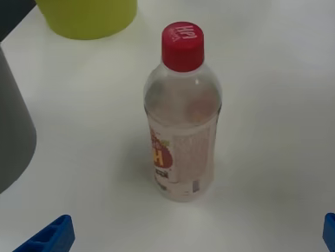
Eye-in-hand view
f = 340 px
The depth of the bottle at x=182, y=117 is 273 mm.
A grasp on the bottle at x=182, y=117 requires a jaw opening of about 63 mm.
